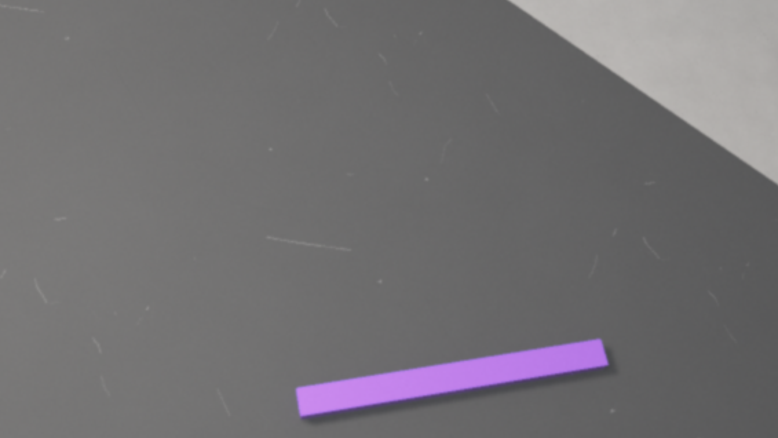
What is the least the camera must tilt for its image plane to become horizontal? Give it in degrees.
about 26 deg

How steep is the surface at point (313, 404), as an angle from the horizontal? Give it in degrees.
about 0 deg

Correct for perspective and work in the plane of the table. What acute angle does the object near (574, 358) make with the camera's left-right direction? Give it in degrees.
about 11 deg

